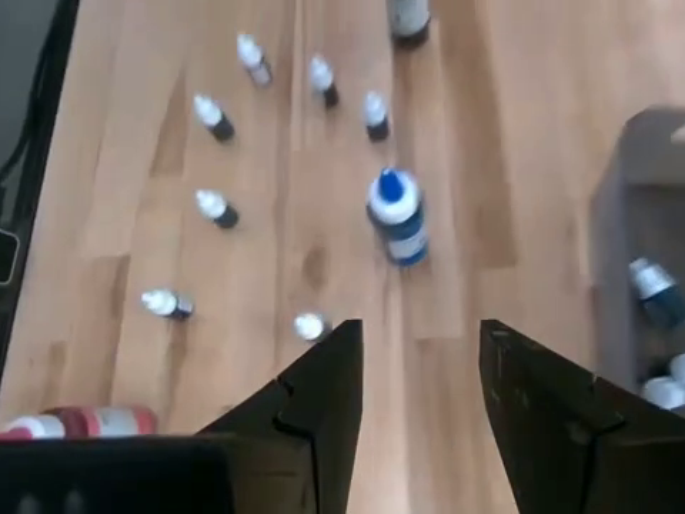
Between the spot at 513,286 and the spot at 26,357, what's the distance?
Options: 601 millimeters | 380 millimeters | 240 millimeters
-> 380 millimeters
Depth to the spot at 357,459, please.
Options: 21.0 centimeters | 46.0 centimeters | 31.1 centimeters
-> 31.1 centimeters
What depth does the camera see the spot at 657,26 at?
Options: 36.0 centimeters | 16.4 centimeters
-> 36.0 centimeters
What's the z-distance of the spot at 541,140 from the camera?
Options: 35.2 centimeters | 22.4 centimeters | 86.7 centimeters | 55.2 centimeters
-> 35.2 centimeters
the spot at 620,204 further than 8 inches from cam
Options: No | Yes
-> Yes
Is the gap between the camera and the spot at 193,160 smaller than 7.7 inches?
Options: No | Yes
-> No
